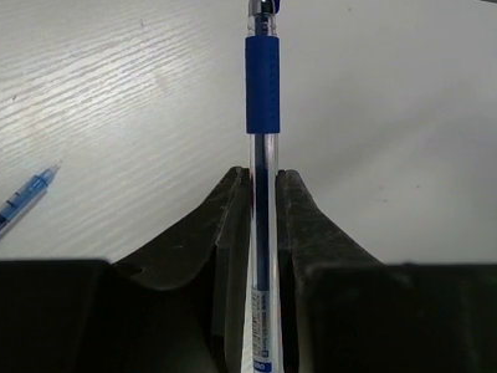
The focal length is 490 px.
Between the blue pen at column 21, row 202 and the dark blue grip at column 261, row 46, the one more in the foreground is the dark blue grip.
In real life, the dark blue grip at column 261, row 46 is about 2.8 centimeters long.
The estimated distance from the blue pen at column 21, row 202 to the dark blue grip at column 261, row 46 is 16.9 centimeters.
